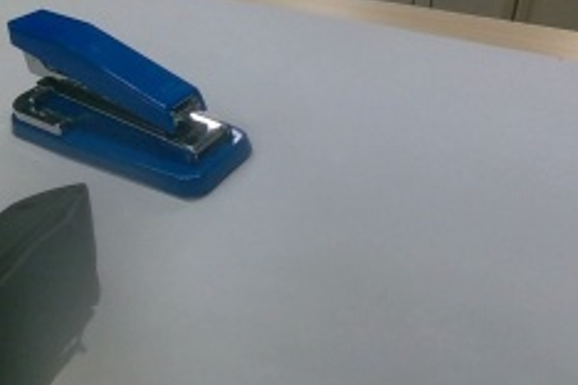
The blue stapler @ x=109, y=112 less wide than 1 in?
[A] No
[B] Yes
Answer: [A] No
